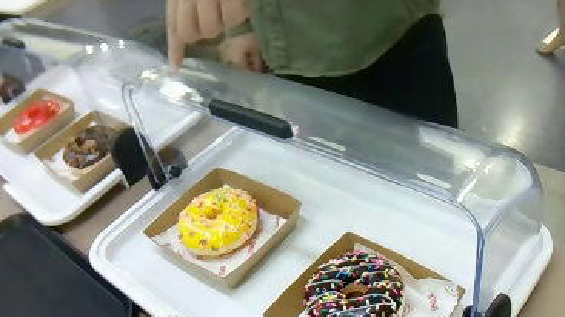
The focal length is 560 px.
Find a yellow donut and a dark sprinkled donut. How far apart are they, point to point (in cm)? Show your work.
Yellow donut: pixel (217, 222), depth ≈ 60.4 cm
Dark sprinkled donut: pixel (353, 296), depth ≈ 50.8 cm
Difference across the image ≈ 15.4 cm
Depth difference = 60.4 - 50.8 = 9.6 cm
Straight-line distance = √(difference across the image² + depth difference²) = √(15.4² + 9.6²) = 18.1 cm
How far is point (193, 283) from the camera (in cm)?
60.1
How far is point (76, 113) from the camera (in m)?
0.935
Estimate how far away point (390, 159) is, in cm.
40.9
